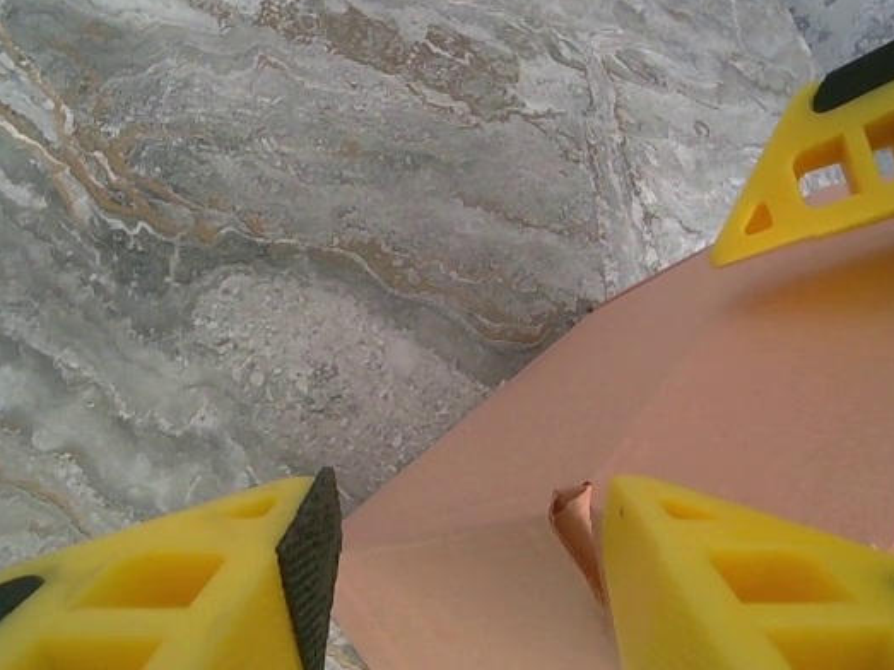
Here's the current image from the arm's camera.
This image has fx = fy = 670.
How far is the salmon-orange thin-cardboard paper box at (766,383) laterally from where the fingertips are? Answer in a sentence.
The arm's lateral step to align the jaws with the salmon-orange thin-cardboard paper box is 4.9 cm to the right.
How far forward along the gripper's pointing direction does the salmon-orange thin-cardboard paper box sit relative to the gripper's fingertips? Answer in a sentence.
Along the tool axis, the salmon-orange thin-cardboard paper box sits beyond the tool tip by 2.3 cm.
